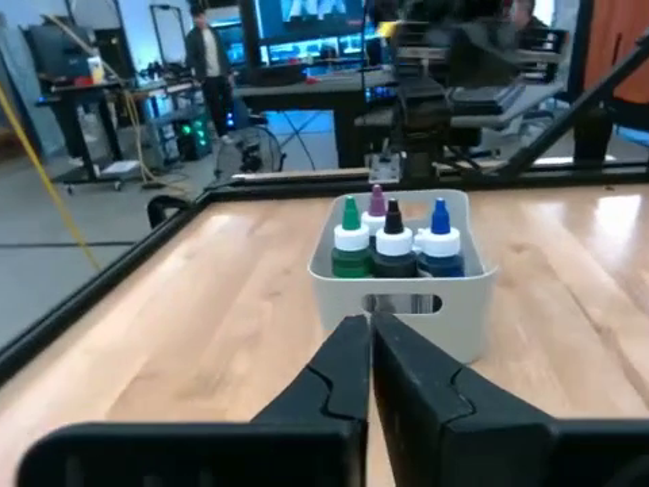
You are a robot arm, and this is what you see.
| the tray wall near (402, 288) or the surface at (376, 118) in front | The tray wall near (402, 288). |
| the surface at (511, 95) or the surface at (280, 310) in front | The surface at (280, 310). |
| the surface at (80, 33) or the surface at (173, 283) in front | The surface at (173, 283). |
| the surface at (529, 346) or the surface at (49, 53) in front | The surface at (529, 346). |
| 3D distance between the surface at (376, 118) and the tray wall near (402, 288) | 0.840m. |
